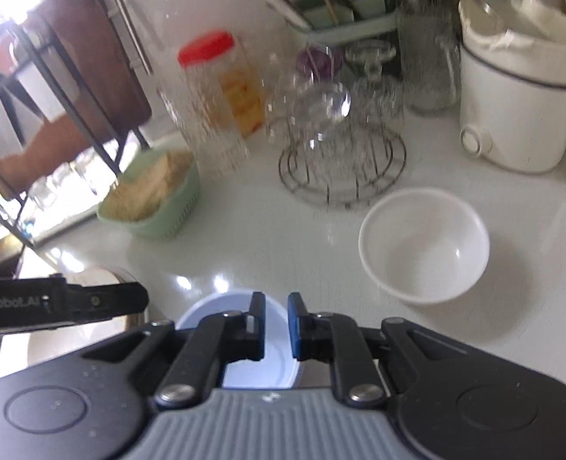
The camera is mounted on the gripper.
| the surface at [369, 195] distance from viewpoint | 36 centimetres. |
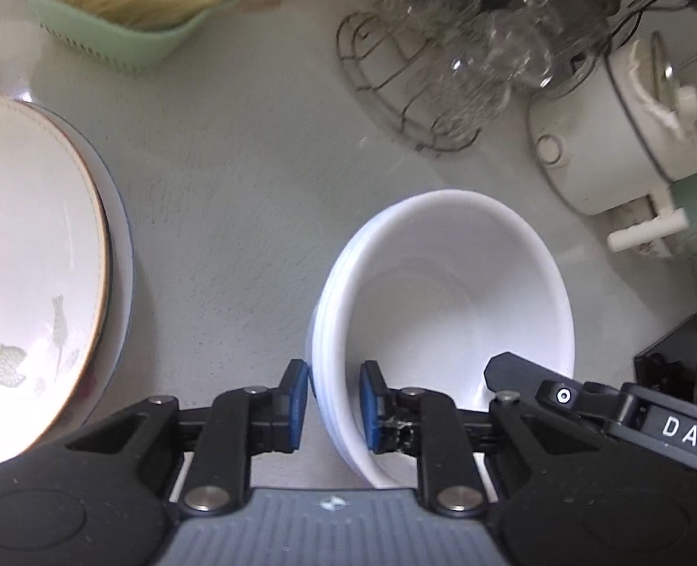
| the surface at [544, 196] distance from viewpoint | 45 centimetres. |
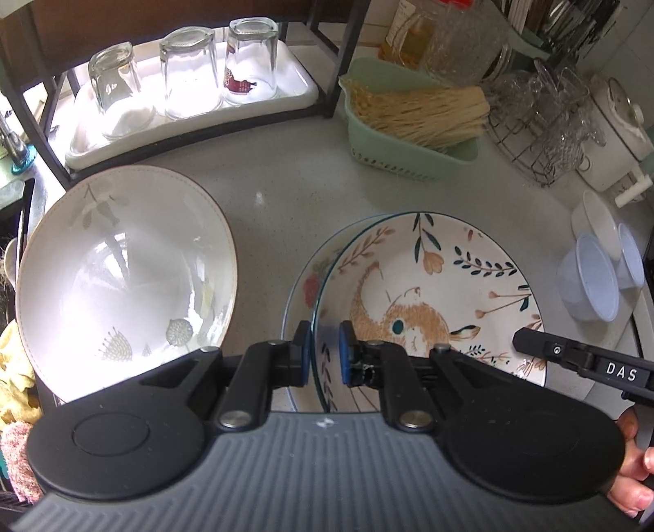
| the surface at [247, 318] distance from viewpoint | 22 centimetres. |
